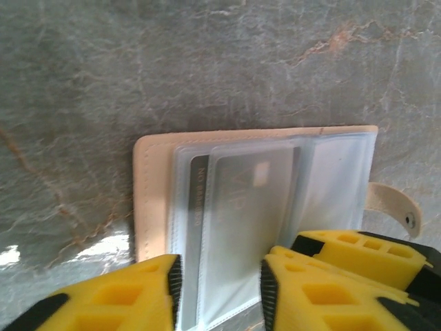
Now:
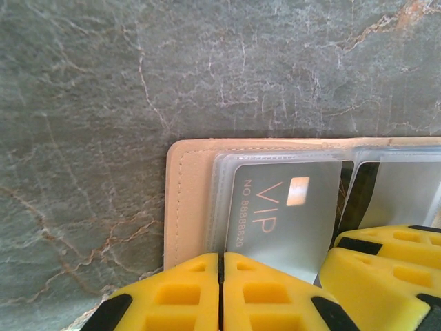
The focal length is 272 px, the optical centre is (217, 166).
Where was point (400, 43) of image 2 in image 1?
[332, 61]
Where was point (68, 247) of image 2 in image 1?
[79, 221]
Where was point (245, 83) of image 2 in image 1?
[217, 90]
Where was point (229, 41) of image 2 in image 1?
[205, 58]
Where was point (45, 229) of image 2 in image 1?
[61, 205]
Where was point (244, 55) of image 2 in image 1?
[216, 69]
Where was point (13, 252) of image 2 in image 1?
[35, 224]
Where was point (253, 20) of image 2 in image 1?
[222, 43]
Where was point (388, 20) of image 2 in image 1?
[322, 44]
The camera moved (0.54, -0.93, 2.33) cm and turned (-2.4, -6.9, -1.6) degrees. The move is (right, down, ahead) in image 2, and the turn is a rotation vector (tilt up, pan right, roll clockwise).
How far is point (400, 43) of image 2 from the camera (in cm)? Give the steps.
Match in image 1: (332, 61)
Lens distortion: small
Corrected for the turn = (332, 61) rotated by (2.4, 6.9, 1.6) degrees = (379, 45)
Disparity in x = 379 - 400 = -21 px
Pixels from centre = 379 - 217 = 162 px
Depth = (focal length * move right - pixels from centre * move ahead) / disparity = (272 * 0.54 - 162 * 2.33) / (-21) = (146.88 - 377.46) / (-21) = -230.58 / (-21) = 11.0 cm
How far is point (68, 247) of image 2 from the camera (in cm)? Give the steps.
Match in image 1: (79, 221)
Lens distortion: small
Corrected for the turn = (79, 221) rotated by (2.4, 6.9, 1.6) degrees = (118, 204)
Disparity in x = 118 - 68 = 50 px
Pixels from centre = 118 - 217 = -99 px
Depth = (focal length * move right - pixels from centre * move ahead) / disparity = (272 * 0.54 - (-99) * 2.33) / 50 = (146.88 - (-230.67)) / 50 = 377.55 / 50 = 7.6 cm
